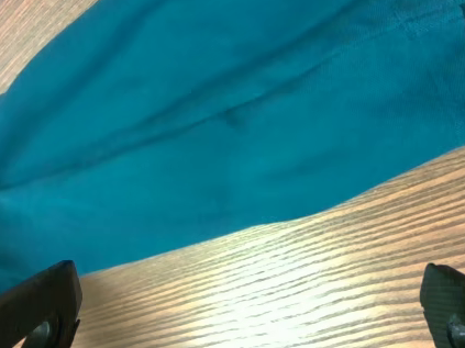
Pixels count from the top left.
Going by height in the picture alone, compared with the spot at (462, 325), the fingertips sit higher.
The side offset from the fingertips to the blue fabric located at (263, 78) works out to 0.2 cm right.
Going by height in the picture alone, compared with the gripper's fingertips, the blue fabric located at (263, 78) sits higher.
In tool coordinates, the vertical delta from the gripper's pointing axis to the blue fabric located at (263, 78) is 1.8 cm up.
